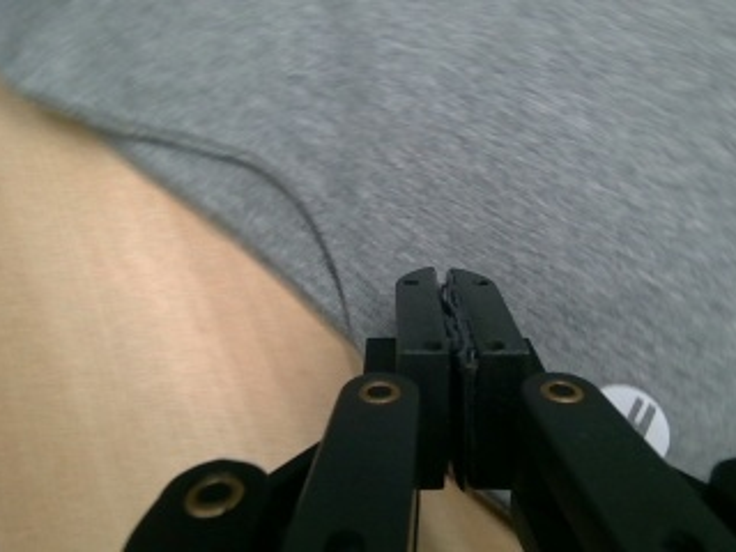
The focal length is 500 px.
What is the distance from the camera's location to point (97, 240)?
6.77 inches

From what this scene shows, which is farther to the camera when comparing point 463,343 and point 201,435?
point 201,435

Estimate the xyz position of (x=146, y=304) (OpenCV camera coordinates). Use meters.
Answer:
(-0.070, 0.009, 0.164)

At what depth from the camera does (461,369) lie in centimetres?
8.1

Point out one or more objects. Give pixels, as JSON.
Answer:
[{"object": "white tag", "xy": [635, 419]}]

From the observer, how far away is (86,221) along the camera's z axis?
17.4cm

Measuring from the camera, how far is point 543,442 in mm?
62

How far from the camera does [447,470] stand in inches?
3.24

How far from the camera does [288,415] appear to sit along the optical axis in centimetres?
15.0

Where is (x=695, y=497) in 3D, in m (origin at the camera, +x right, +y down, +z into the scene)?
(0.034, 0.023, 0.049)

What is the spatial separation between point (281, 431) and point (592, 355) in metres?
0.098

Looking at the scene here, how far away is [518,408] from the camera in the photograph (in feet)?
0.230

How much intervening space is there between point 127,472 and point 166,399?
0.022m

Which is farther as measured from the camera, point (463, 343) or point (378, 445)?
point (463, 343)

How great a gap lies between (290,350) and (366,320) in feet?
0.083

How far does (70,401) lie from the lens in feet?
0.504

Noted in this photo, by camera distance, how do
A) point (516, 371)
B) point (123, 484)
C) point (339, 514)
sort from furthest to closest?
point (123, 484) > point (516, 371) > point (339, 514)

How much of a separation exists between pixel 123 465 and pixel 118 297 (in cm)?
5.2
